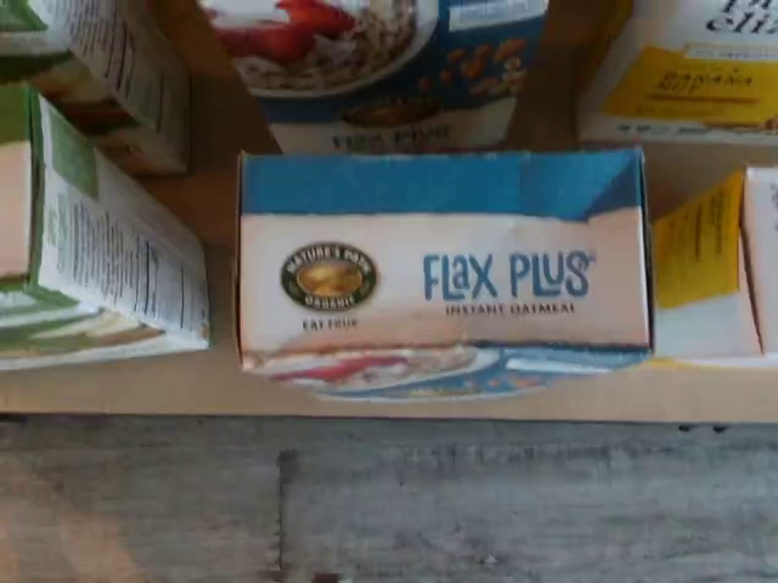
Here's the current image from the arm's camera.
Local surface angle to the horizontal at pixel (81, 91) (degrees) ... 86°
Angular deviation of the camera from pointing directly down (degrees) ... 6°
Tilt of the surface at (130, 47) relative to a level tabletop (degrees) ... 89°
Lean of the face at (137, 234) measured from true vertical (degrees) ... 1°
